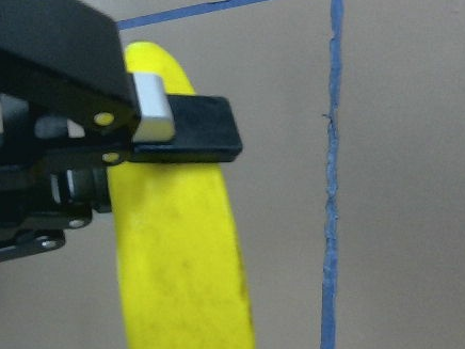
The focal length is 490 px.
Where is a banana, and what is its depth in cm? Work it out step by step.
Pixel: (186, 276)
Edges: (121, 307), (246, 292)
Apparent size = √((246 - 121)² + (307 - 292)²) = 126 px
Real size ≈ 3.8 cm
Distance = focal length · real size / apparent size = 490 · 3.8 / 126 = 14.8 cm
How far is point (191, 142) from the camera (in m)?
0.149
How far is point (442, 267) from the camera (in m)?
0.319
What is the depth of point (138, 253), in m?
0.151
